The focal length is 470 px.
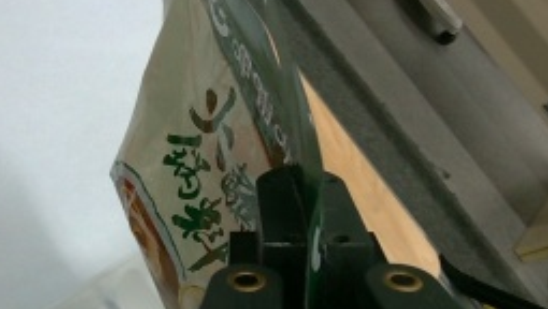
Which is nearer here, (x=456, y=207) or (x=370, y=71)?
(x=456, y=207)

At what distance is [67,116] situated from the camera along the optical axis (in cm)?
35.0

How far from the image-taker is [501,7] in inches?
48.82

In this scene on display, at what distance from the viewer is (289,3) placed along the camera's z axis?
4.968 feet

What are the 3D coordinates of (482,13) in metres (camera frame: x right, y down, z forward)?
(0.553, -0.374, 1.279)

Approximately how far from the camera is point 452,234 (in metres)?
1.379

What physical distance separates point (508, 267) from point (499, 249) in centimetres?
5.5

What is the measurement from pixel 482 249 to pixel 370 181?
108.3 cm

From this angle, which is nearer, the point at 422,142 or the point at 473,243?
the point at 473,243

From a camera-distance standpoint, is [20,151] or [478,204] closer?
[20,151]

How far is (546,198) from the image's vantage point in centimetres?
166.9

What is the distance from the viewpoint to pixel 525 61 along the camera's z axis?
1.253 meters

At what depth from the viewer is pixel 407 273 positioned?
0.234ft

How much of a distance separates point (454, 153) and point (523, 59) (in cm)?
39.0

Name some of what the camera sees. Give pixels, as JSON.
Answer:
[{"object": "green-and-beige snack pouch", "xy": [215, 149]}]

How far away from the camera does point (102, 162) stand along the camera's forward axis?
346 mm

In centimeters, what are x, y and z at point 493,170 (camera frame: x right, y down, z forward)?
(73.8, 5.6, 160.2)

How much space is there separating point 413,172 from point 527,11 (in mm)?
513
